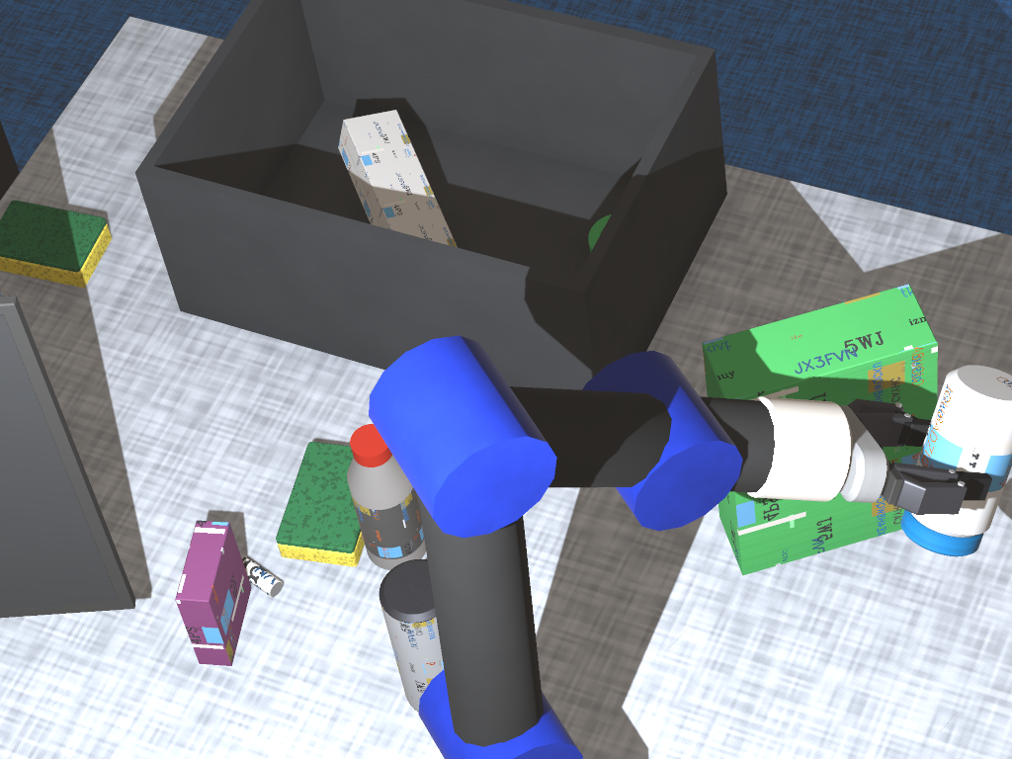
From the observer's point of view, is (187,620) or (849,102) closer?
(187,620)

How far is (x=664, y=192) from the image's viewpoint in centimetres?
219.9

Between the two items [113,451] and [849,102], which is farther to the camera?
[849,102]

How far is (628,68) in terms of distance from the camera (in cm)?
226.8

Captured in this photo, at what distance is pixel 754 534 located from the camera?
2084mm

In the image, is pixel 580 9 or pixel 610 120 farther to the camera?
pixel 580 9

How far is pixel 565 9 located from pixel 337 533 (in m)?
1.674

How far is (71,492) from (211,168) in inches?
19.41

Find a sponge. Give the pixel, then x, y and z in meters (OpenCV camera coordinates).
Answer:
(321, 510), at (-0.140, 0.100, 2.173)

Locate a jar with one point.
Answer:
(968, 447)

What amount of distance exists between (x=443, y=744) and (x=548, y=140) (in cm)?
67.6

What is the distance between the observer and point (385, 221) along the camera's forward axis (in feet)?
7.544

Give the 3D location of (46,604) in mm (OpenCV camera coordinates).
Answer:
(-319, 156, 1988)

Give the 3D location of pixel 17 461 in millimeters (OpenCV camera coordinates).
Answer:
(-318, 53, 1856)

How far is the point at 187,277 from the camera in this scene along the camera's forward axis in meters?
2.301

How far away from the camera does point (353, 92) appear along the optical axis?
2.446 m

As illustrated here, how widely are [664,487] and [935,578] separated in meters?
0.374

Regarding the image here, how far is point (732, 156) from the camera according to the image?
3.517 metres

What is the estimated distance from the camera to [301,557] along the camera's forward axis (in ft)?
7.128
